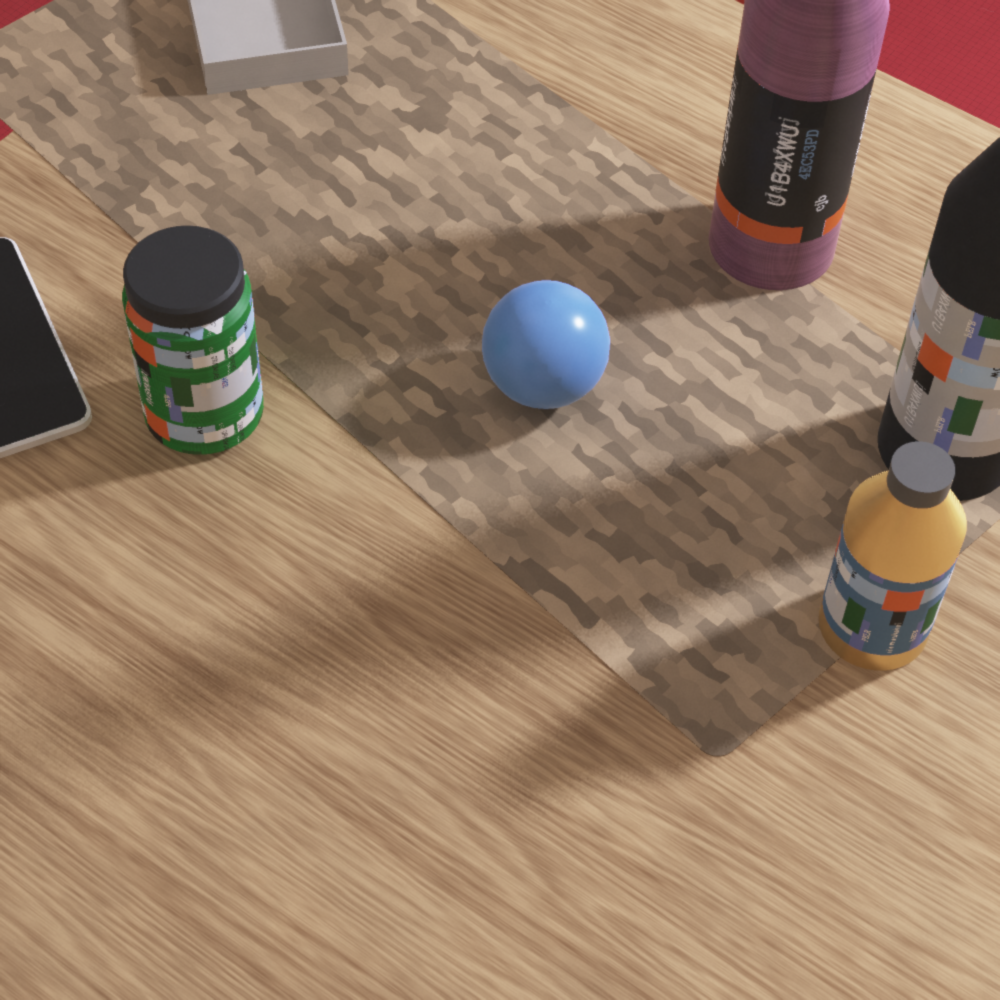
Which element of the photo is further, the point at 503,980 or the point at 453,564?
the point at 453,564

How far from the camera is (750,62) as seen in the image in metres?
1.10

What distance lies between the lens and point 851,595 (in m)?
1.03

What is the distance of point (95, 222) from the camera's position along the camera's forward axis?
1.24m

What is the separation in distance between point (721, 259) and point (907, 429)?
179mm

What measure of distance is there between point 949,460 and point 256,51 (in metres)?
0.57

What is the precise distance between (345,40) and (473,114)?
93mm

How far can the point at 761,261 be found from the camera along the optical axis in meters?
1.20

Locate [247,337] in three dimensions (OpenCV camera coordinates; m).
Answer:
(-0.132, -0.085, 1.083)

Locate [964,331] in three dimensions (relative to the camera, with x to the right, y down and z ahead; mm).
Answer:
(231, -84, 1025)

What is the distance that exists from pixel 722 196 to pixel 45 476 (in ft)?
1.36

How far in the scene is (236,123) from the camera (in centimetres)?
128.9

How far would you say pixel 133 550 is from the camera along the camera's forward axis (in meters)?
1.10

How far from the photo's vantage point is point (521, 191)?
4.134ft

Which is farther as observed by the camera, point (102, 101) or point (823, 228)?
point (102, 101)

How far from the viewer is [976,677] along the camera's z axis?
1.06m

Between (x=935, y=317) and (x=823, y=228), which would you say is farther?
(x=823, y=228)
